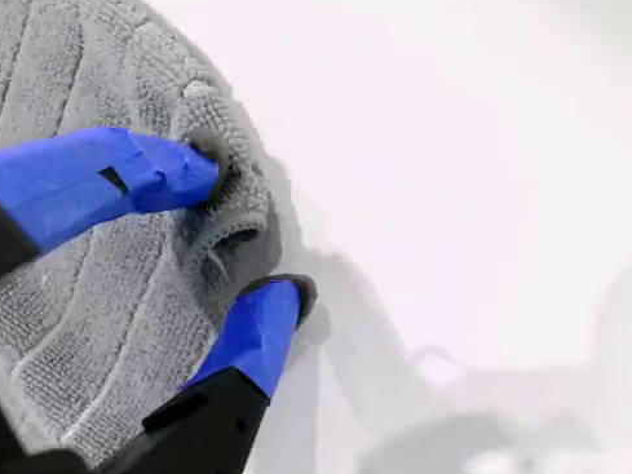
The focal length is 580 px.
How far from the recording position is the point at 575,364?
0.408ft

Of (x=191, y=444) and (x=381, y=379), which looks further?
(x=381, y=379)

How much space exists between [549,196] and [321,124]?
0.180ft

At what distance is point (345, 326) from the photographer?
0.151 m

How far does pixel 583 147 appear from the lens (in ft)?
0.369

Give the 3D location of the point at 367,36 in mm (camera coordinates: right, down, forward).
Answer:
(11, -44, 128)

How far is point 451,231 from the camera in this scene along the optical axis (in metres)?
0.130

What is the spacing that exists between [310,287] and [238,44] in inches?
2.51

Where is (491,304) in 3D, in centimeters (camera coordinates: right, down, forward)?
(3.9, 1.5, 13.0)

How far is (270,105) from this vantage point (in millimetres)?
145

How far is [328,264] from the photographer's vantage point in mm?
148

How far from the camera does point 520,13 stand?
0.111m

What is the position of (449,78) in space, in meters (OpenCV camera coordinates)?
(0.028, -0.034, 0.122)

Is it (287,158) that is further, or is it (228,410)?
(287,158)

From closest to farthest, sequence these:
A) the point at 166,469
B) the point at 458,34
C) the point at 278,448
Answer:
the point at 166,469
the point at 458,34
the point at 278,448

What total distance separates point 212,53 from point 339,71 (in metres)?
0.037

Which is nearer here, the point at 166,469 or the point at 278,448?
the point at 166,469

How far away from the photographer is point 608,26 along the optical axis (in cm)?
10.5

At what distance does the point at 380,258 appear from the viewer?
5.54 inches

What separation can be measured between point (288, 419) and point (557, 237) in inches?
3.74

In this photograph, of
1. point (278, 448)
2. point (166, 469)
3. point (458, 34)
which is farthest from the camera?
point (278, 448)

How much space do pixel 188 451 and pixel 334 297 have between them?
66mm
